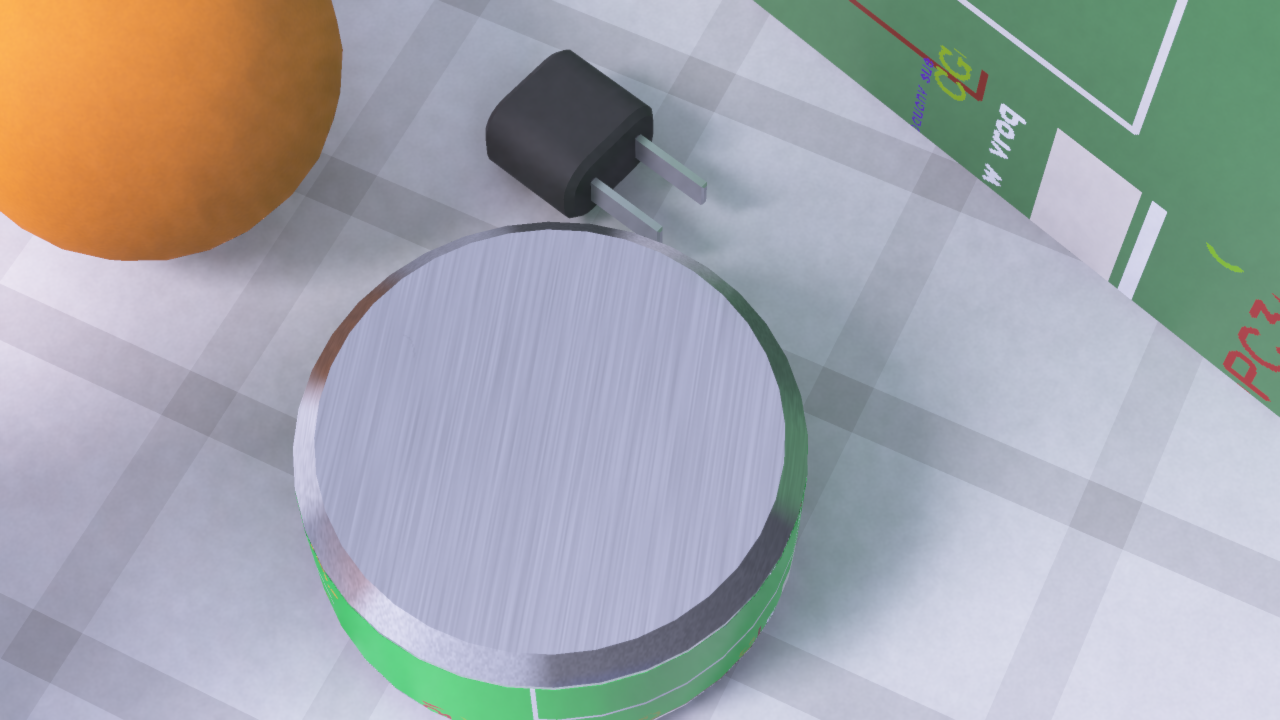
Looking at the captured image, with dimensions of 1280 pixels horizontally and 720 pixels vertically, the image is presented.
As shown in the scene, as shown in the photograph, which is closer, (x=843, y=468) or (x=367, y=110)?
(x=843, y=468)

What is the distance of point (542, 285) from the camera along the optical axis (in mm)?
372

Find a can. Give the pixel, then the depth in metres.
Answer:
(552, 475), 0.356 metres

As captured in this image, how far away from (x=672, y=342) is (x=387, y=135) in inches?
3.60

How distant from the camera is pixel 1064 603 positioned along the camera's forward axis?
38.3 centimetres

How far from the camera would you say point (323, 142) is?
1.305 ft

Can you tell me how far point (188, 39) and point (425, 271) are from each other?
0.180ft

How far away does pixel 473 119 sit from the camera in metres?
0.43

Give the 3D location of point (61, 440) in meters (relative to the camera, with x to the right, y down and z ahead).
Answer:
(-0.105, 0.015, 0.397)

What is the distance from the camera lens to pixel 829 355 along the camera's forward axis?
40.6cm

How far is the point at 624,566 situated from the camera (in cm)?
34.8

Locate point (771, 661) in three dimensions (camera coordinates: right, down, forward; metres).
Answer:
(0.023, 0.052, 0.378)

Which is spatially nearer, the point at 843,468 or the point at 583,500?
the point at 583,500

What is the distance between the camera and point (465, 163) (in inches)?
16.73

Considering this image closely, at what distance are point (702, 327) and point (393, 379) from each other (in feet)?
0.17

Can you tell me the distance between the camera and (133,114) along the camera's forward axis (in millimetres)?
362

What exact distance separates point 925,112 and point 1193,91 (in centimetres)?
7.5

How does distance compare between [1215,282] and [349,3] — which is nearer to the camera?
[1215,282]
